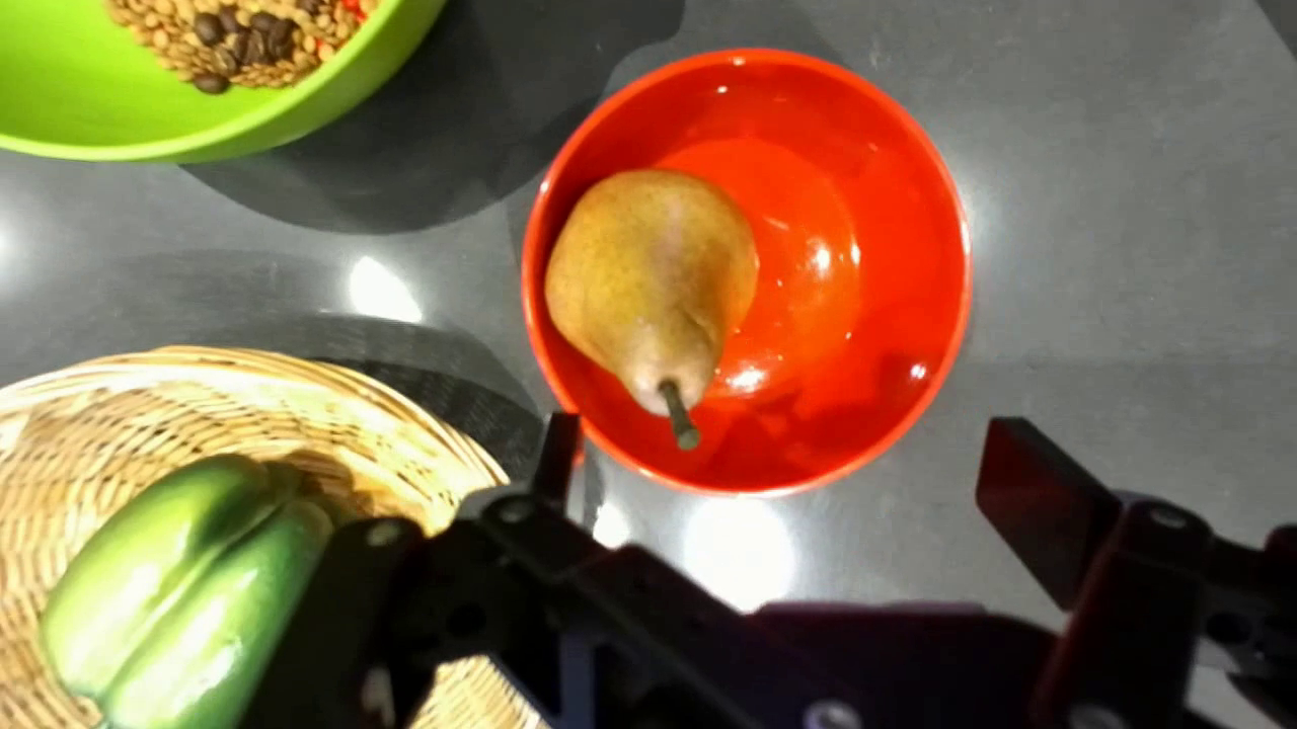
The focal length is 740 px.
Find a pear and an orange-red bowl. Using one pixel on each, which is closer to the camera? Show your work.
Pear: at (655, 272), depth ≈ 19.2 cm
Orange-red bowl: at (871, 233), depth ≈ 26.8 cm
Depths: 19.2 < 26.8
Closer to the camera: pear
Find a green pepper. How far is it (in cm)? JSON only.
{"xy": [194, 586], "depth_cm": 21.9}
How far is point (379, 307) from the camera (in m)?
0.282
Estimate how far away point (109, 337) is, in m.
0.280
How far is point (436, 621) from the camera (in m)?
0.111
